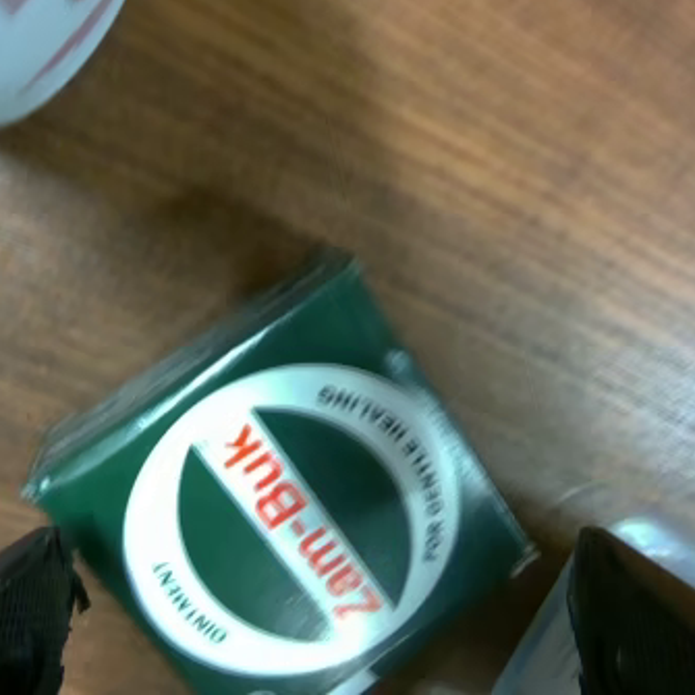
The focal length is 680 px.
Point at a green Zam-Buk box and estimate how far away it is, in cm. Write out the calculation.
Location: (268, 494)
Edge pixels: (132, 608), (442, 409)
Apparent size = √((442 − 132)² + (608 − 409)²) = 368 px
True size ≈ 5.4 cm
Depth = focal length × true size ÷ apparent size = 680 × 5.4 ÷ 368 = 10.0 cm
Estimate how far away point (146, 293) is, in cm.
12.6
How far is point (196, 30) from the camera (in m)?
0.120
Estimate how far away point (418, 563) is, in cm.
10.5
